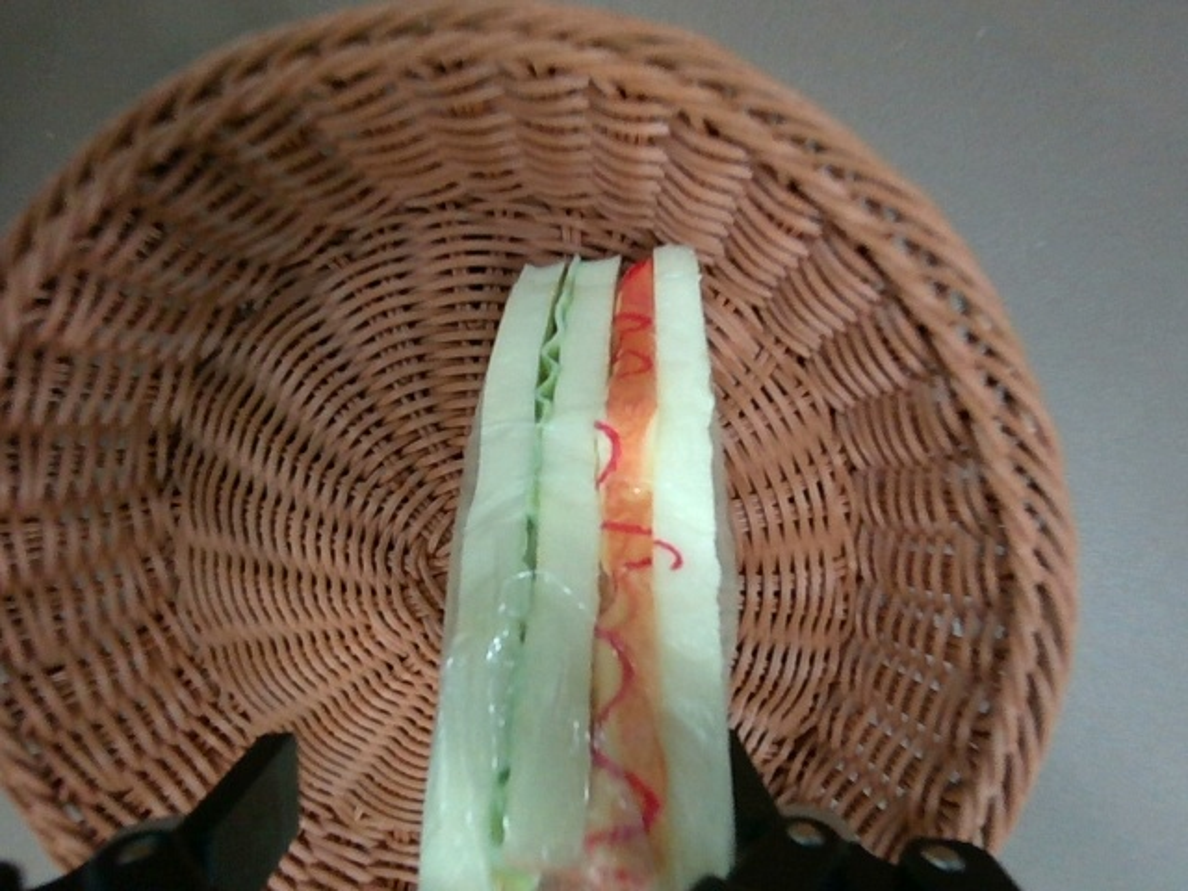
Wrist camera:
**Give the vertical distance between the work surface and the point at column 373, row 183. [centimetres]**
2.5 cm

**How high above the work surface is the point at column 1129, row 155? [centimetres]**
0.0 cm

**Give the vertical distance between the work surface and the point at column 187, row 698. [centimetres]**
1.8 cm

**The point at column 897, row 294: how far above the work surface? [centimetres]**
5.4 cm

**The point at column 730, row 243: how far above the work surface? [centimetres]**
2.8 cm

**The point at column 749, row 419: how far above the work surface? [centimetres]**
1.9 cm

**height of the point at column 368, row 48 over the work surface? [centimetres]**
5.8 cm

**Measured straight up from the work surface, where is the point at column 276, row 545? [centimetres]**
1.5 cm

